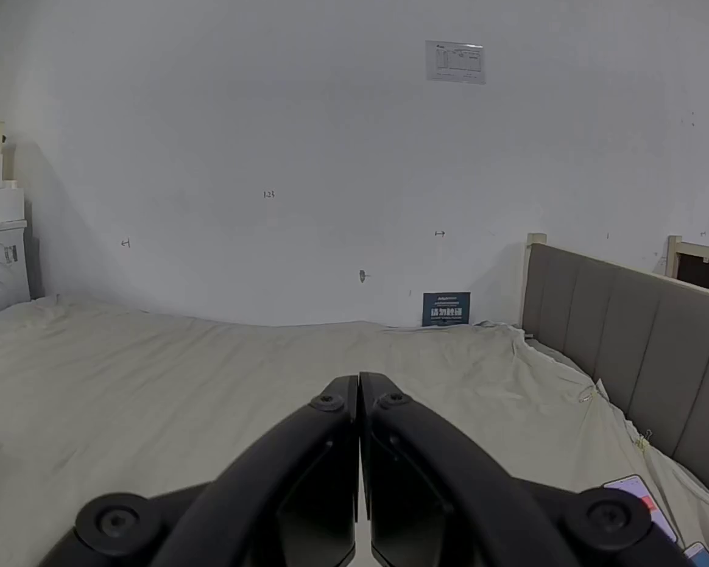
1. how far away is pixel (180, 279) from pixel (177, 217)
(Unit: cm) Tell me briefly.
That's roughly 23.9 cm.
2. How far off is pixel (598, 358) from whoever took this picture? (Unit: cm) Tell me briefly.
66.2 cm, roughly.
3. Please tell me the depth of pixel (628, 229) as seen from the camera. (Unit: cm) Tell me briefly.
Estimated at 114.9 cm.
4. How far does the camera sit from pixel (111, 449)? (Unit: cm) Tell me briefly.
Looks like 49.0 cm.
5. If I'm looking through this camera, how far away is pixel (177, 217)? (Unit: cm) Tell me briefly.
Maybe 119.9 cm.
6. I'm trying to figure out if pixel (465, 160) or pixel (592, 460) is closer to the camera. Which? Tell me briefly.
Pixel (592, 460), by the look of it.
